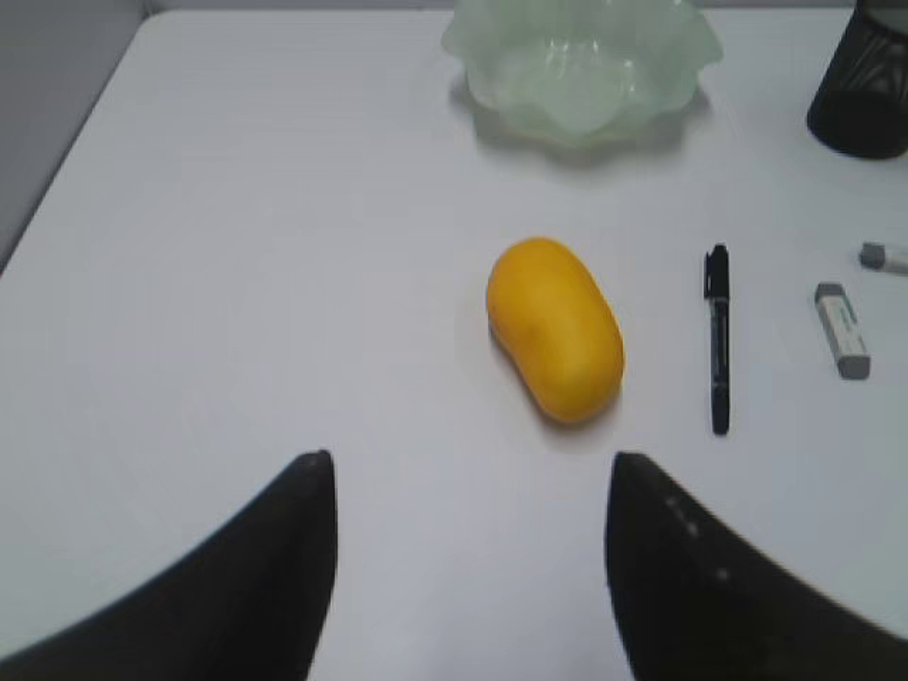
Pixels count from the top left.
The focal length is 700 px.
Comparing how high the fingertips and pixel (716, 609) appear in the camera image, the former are higher.
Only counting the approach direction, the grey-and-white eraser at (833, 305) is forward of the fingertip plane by 305 mm.
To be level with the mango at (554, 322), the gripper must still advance 243 mm.
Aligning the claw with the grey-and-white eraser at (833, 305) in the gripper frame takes 227 mm right and 73 mm down.
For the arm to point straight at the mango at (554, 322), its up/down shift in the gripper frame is 60 mm down.
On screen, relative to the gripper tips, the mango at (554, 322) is higher.
